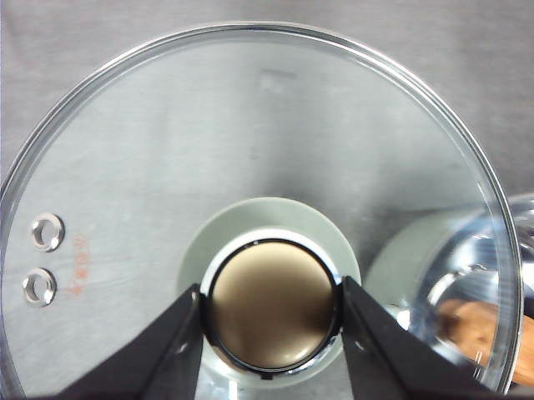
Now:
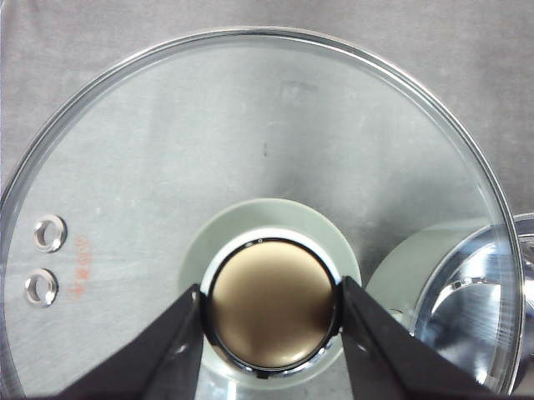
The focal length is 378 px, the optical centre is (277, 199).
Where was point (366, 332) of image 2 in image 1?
on the gripper
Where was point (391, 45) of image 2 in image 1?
[371, 38]
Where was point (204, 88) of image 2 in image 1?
[187, 97]
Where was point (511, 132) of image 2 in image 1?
[499, 114]
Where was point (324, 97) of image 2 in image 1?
[307, 96]
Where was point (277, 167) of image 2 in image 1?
[266, 170]
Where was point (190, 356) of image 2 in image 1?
on the gripper
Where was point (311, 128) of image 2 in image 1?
[297, 128]
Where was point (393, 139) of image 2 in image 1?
[380, 132]
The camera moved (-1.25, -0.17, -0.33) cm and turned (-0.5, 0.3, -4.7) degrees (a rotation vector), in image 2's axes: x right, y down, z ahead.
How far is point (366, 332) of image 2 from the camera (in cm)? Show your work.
Same point in image 1: it moves with the camera, so can't triangulate
Depth ≈ 9.5 cm
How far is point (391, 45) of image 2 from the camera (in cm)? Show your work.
Same point in image 1: (371, 38)
Lens distortion: small
Corrected for the turn = (371, 38) rotated by (0.5, -0.3, 4.7) degrees = (382, 43)
Parallax in x = 382 − 391 = -9 px, too small to triangulate
Depth ≈ 47.3 cm
